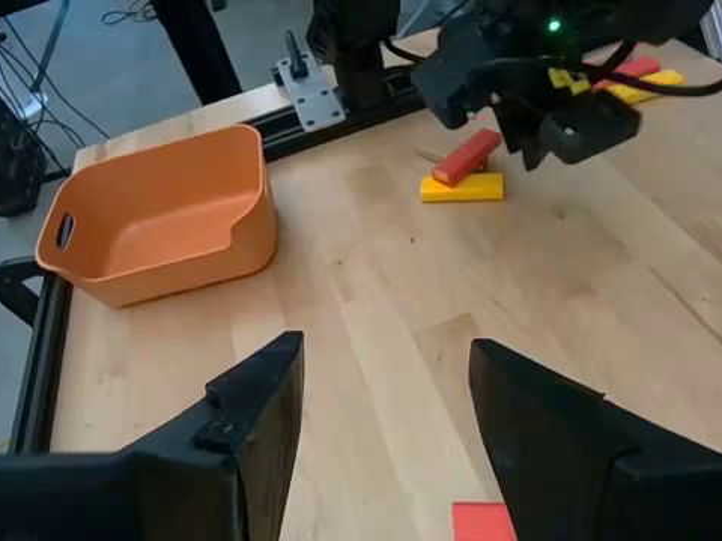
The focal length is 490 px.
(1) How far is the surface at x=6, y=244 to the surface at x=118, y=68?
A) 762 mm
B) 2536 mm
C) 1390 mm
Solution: C) 1390 mm
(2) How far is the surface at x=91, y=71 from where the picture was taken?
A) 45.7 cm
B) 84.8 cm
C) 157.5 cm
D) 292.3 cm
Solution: D) 292.3 cm
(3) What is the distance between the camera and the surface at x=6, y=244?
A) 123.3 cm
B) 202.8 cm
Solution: B) 202.8 cm
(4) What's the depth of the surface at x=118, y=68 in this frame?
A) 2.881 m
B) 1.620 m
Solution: A) 2.881 m
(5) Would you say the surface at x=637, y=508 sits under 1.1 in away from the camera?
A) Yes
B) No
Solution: B) No
